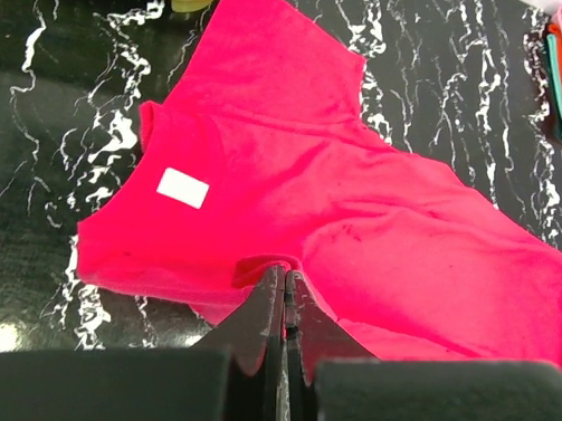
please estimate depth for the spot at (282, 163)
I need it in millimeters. Approximately 469 mm.
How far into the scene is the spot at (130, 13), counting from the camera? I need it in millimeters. It's about 452 mm away.
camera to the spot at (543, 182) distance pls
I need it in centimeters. Roughly 64.2 cm from the viewpoint.
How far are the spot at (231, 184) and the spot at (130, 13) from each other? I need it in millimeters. Around 205 mm, point to point.
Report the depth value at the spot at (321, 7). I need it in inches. About 22.0 in from the camera.
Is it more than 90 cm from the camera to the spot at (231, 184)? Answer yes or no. no
